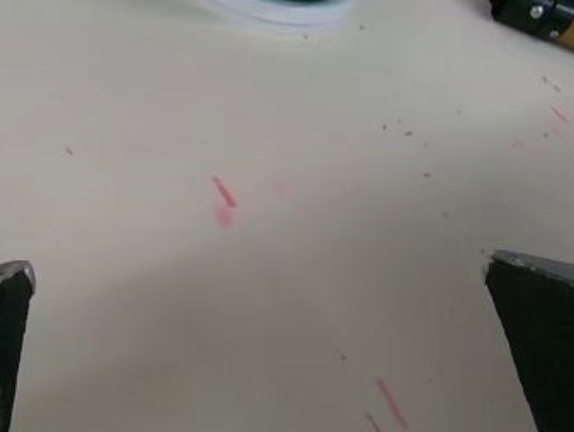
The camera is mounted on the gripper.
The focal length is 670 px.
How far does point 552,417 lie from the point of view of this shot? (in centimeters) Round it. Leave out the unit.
9

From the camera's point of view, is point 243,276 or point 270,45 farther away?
point 270,45

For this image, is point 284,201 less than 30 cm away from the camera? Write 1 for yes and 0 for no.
1

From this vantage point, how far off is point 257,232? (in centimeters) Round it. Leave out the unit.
21

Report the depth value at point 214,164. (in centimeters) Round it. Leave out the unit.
23

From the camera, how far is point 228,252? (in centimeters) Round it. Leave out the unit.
20

